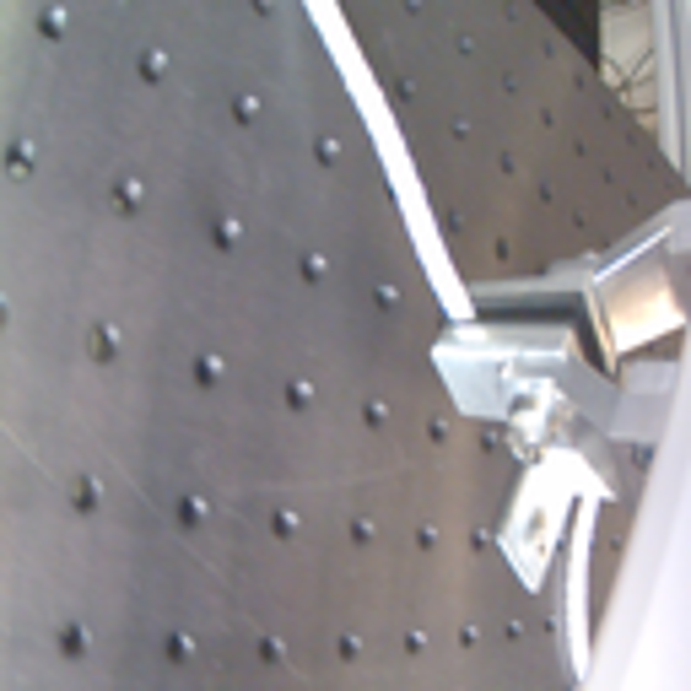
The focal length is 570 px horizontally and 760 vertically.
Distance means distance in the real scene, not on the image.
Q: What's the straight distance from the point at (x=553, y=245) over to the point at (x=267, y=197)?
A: Around 4.8 inches.
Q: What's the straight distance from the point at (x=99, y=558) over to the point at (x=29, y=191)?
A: Around 2.4 inches.
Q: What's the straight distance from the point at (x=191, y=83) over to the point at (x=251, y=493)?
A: Around 2.9 inches.
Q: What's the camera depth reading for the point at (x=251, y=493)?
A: Maybe 5.3 inches.
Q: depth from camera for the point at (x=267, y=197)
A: The point at (x=267, y=197) sits about 5.4 inches away.
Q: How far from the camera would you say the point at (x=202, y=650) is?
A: 4.9 inches from the camera.
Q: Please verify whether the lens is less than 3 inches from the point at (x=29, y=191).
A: No
